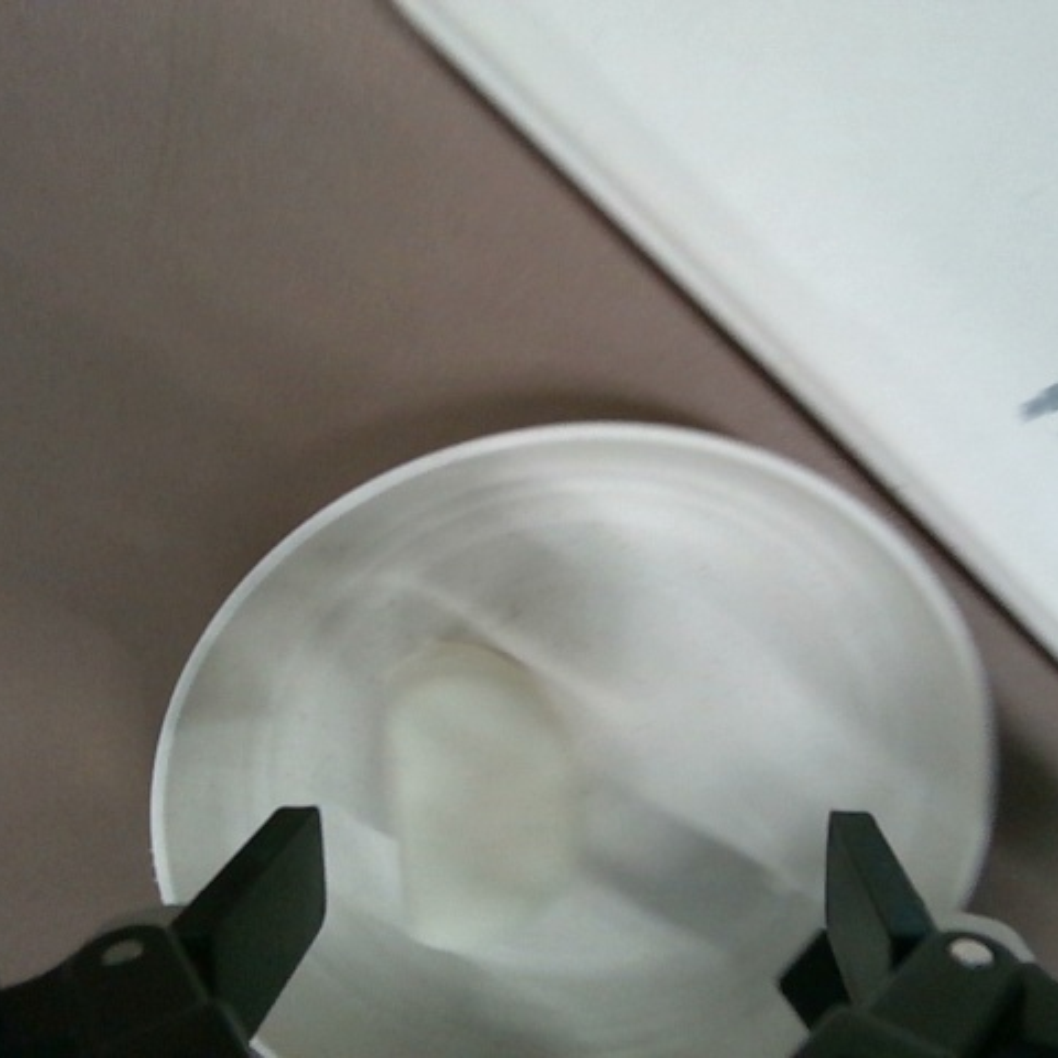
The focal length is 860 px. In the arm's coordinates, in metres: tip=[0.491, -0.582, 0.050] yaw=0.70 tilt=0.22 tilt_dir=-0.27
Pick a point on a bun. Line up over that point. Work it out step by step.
Bun: pixel (477, 772)
Spot straight below the gripper: (562, 749)
Offset right in the image ≈ -0.020 m
Offset up in the image ≈ -0.003 m
Image right, in the arm's axes = (cos(yaw), sin(yaw)) = (cos(0.70), sin(0.70)) = (0.765, 0.644)
Image up, in the arm's axes = (-sin(yaw), cos(yaw)) = (-0.644, 0.765)
Move = offset right × image right + offset up × image up = -0.020 × (0.765, 0.644) + (-0.003) × (-0.644, 0.765) = (-0.013, -0.015) m
Goal = tip + move = (0.491, -0.582) + (-0.013, -0.015) = (0.478, -0.597) m
Distance to move = √((-0.013)² + (-0.015)²) = 0.01985 m
Lined up already (within 0.02 m)? 0.01985 < 0.02, so yes
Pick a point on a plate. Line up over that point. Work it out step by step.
Plate: pixel (752, 594)
Spot straight below the gripper: (562, 749)
Offset right in the image ≈ 0.047 m
Offset up in the image ≈ 0.036 m
Image right, in the arm's axes = (cos(yaw), sin(yaw)) = (cos(0.70), sin(0.70)) = (0.765, 0.644)
Image up, in the arm's axes = (-sin(yaw), cos(yaw)) = (-0.644, 0.765)
Move = offset right × image right + offset up × image up = 0.047 × (0.765, 0.644) + 0.036 × (-0.644, 0.765) = (0.013, 0.058) m
Goal = tip + move = (0.491, -0.582) + (0.013, 0.058) = (0.504, -0.524) m
Distance to move = √(0.013² + 0.058²) = 0.059 m
Lined up already (within 0.02 m)? 0.059 ≥ 0.02, so no
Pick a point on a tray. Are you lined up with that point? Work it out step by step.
Tray: pixel (909, 221)
Spot straight below the gripper: (562, 749)
Offset right in the image ≈ 0.081 m
Offset up in the image ≈ 0.119 m
Image right, in the arm's axes = (cos(yaw), sin(yaw)) = (cos(0.70), sin(0.70)) = (0.765, 0.644)
Image up, in the arm's axes = (-sin(yaw), cos(yaw)) = (-0.644, 0.765)
Move = offset right × image right + offset up × image up = 0.081 × (0.765, 0.644) + 0.119 × (-0.644, 0.765) = (-0.015, 0.143) m
Goal = tip + move = (0.491, -0.582) + (-0.015, 0.143) = (0.476, -0.439) m
Distance to move = √((-0.015)² + 0.143²) = 0.144 m
Lined up (within 0.02 m)? 0.144 ≥ 0.02, so no
